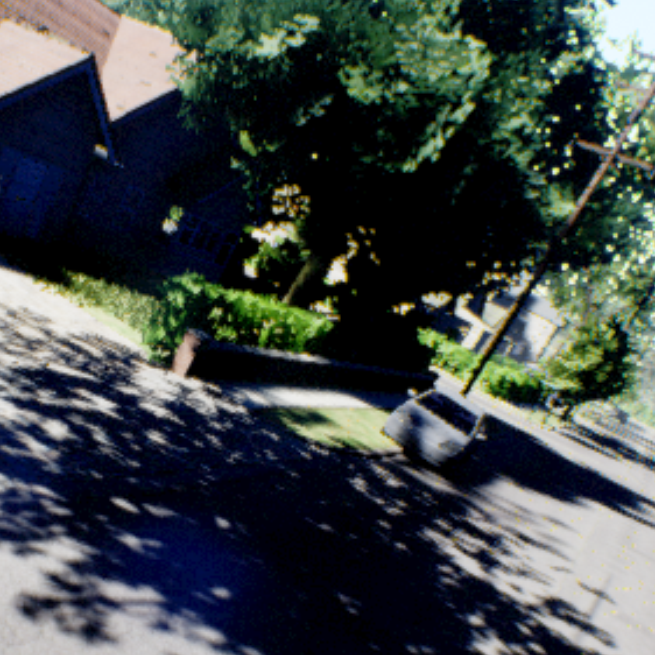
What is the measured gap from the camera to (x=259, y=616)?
7.40 m

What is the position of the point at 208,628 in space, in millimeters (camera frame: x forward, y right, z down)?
(6647, -1107, 2828)

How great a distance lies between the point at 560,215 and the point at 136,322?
13598mm

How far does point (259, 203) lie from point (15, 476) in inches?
967

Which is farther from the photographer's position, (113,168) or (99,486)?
(113,168)

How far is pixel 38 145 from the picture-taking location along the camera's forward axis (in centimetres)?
2060

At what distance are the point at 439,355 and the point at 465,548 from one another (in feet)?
120

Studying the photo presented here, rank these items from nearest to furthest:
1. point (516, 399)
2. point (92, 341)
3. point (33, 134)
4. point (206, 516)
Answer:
point (206, 516)
point (92, 341)
point (33, 134)
point (516, 399)

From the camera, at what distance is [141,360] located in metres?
14.9

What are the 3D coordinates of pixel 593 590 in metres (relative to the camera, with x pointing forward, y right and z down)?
(15.53, 5.06, 5.26)

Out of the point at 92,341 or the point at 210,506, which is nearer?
the point at 210,506

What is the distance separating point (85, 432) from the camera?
9.46 metres

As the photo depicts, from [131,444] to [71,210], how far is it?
54.0 ft

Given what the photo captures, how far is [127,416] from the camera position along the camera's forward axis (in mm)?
10955

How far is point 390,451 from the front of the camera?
713 inches

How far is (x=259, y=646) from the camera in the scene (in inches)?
269

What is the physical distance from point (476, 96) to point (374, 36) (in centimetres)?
311

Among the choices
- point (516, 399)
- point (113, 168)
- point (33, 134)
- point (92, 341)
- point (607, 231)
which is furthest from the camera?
point (516, 399)

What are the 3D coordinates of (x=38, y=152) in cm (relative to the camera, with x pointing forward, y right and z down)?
(2069, -821, -493)

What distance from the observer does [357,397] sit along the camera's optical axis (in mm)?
23254

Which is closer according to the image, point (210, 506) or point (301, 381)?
point (210, 506)

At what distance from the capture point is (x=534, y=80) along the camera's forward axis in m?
21.9

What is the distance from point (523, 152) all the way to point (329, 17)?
615 cm
